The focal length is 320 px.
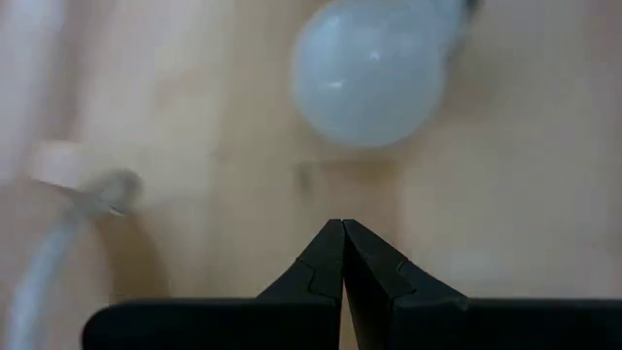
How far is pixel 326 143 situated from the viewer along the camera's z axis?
153 mm

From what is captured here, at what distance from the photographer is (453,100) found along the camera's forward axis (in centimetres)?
14.6

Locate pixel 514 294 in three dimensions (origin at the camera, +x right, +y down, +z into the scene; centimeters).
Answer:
(7.8, 4.5, 12.2)

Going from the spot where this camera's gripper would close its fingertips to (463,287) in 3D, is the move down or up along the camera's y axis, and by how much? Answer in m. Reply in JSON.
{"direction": "down", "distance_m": 0.025}

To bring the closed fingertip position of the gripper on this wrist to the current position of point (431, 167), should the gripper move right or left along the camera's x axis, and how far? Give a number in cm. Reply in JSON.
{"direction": "right", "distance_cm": 4.2}

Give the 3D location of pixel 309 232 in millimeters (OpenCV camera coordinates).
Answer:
(-2, 25, 144)

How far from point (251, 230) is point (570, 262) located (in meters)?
0.132

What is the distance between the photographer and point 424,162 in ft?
0.465

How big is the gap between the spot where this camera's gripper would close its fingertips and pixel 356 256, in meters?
0.029

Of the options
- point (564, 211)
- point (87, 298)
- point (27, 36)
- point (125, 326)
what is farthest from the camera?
point (27, 36)

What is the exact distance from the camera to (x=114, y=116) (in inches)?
7.22

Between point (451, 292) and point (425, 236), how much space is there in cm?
7.6

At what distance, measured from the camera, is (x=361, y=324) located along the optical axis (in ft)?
0.262

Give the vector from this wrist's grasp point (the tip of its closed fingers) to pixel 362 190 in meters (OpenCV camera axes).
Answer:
(0.012, -0.014, 0.034)

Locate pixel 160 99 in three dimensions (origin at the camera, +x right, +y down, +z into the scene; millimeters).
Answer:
(-88, -45, 180)

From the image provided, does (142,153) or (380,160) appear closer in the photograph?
(380,160)

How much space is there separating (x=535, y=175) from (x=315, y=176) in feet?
0.309

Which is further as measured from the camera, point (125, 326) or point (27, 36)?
point (27, 36)

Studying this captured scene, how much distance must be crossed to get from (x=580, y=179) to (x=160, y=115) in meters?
0.205

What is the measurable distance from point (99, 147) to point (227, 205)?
3.55 inches

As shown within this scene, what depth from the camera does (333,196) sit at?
146 mm

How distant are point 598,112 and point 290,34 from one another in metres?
0.150

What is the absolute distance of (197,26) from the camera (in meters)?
0.188

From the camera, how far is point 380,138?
0.126 m

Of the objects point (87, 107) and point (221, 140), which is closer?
point (221, 140)

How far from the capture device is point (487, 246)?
0.128m

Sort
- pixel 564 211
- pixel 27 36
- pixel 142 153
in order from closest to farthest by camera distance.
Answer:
pixel 564 211 < pixel 142 153 < pixel 27 36
